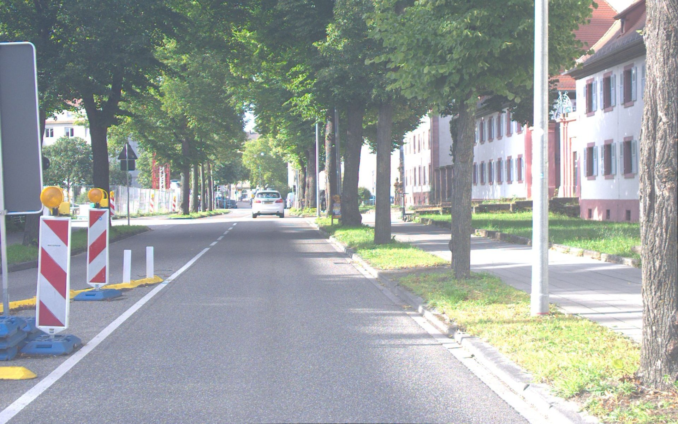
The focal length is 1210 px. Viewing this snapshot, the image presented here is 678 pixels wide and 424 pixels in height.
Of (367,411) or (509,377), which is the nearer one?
(367,411)

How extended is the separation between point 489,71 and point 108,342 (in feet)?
23.7

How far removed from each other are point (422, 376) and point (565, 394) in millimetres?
1684

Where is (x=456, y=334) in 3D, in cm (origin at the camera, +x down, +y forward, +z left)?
(134, 1291, -128)

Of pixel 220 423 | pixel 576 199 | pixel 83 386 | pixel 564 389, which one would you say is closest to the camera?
pixel 220 423

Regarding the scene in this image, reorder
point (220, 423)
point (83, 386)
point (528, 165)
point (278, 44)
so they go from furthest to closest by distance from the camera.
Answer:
point (528, 165)
point (278, 44)
point (83, 386)
point (220, 423)

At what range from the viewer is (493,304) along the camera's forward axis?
1449 centimetres

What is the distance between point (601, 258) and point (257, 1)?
20.1 metres

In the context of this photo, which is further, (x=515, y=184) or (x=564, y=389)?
(x=515, y=184)

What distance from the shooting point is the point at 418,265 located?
2179 centimetres

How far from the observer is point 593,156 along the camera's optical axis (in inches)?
2302

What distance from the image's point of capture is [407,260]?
897 inches

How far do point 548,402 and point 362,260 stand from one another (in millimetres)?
17135

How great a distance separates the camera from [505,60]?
17.0 metres

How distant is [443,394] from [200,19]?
31.0 metres

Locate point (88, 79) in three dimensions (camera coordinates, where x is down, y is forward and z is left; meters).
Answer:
(-2.91, 27.61, 5.66)

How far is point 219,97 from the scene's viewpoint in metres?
73.4

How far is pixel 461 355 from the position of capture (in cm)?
1125

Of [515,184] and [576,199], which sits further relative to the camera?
[515,184]

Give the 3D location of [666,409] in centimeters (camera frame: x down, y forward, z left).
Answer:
(124, 751, -205)

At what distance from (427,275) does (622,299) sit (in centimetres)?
484

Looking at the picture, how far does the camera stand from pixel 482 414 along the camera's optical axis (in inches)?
327

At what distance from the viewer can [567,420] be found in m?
7.84
